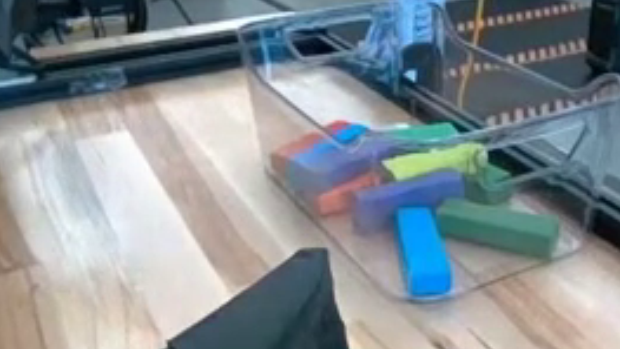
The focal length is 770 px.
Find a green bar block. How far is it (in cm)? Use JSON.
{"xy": [519, 232], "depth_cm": 47.9}
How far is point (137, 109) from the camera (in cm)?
68.6
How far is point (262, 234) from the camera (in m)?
0.50
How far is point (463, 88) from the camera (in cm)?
66.7
